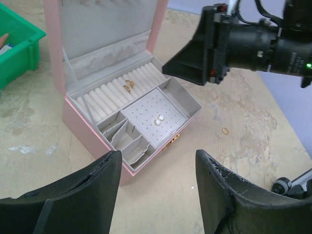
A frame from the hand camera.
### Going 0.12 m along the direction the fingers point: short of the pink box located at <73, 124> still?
yes

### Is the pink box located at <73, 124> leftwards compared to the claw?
yes

